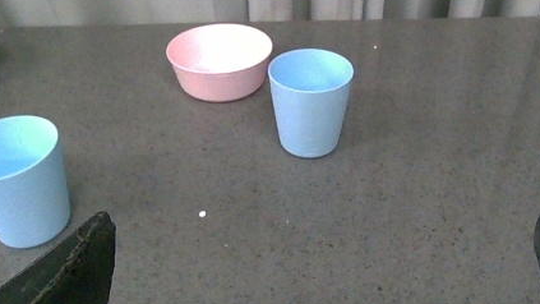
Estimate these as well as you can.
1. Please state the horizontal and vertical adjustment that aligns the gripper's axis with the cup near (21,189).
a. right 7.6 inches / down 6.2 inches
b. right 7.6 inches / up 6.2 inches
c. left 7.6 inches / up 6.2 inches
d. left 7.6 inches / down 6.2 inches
d
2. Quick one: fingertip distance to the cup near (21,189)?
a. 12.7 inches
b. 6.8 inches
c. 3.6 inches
a
